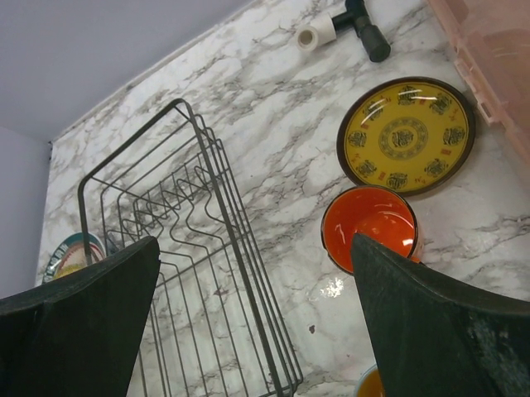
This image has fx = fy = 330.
In this photo, the way the rack near <216, 339> must go, left or right, to reach the yellow plate near <406, 138> is right.
In the image, the sideways direction toward the orange mug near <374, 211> for the gripper is right.
For the orange mug versus the rack near <216, 339> in the camera frame, the vertical direction is up.
